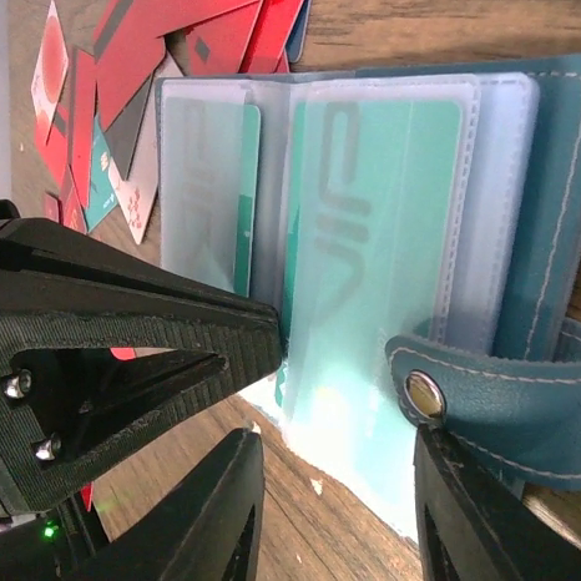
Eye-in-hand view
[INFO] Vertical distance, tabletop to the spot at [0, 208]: 6.1 centimeters
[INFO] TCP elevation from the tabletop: 2.6 centimeters
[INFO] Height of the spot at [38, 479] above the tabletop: 6.6 centimeters
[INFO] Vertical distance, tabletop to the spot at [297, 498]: 0.0 centimeters
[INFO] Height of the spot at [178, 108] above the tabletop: 1.6 centimeters
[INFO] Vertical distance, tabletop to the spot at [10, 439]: 7.1 centimeters
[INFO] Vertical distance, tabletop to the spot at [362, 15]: 0.0 centimeters
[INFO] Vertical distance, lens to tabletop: 8.7 centimeters
